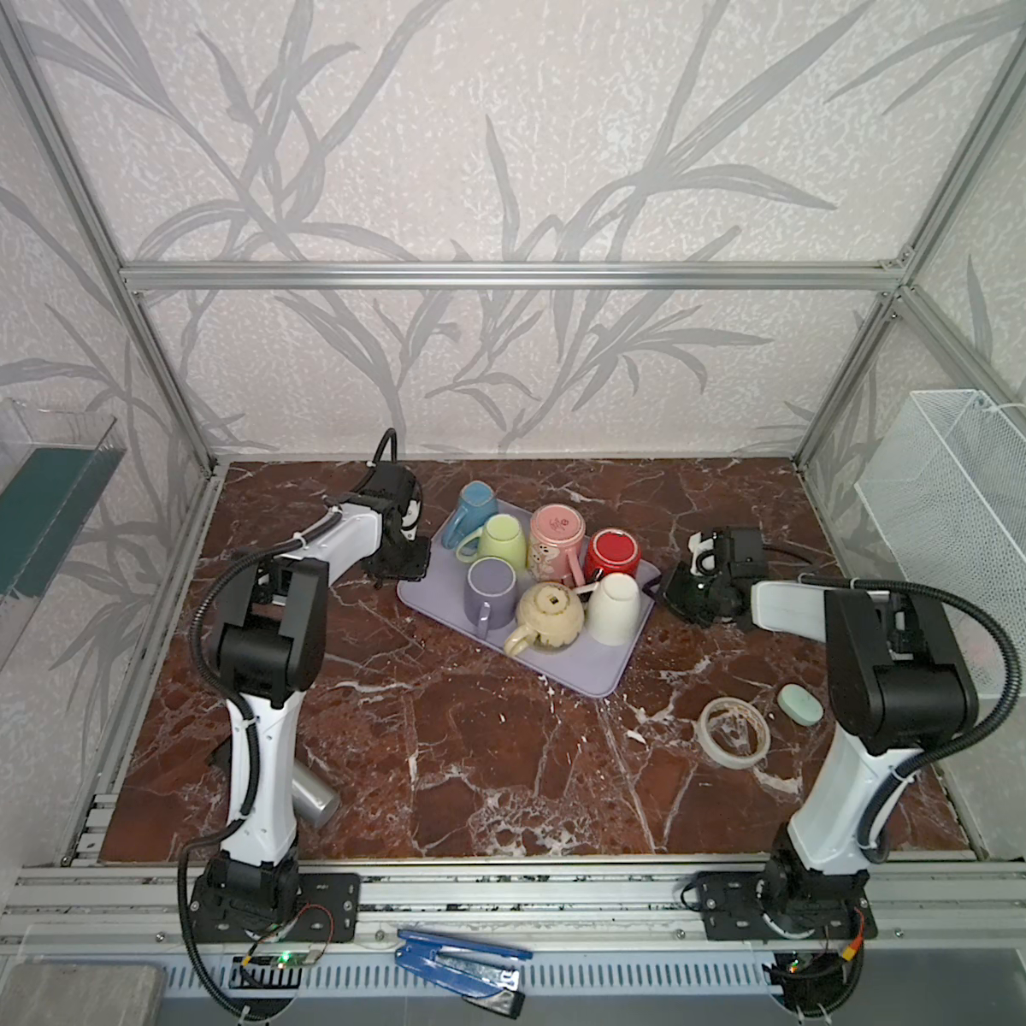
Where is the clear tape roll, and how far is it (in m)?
(733, 733), 0.896 m
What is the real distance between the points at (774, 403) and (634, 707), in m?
0.658
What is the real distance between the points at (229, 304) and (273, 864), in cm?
82.0
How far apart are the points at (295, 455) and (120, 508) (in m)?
0.354
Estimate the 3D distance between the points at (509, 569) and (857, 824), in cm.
53.0
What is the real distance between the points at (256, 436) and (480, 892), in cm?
89.3
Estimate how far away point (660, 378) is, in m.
1.155
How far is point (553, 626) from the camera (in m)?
0.920
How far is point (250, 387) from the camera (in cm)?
115.1
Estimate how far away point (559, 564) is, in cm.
99.4
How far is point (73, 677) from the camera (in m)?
0.892
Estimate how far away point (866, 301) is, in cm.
103.0
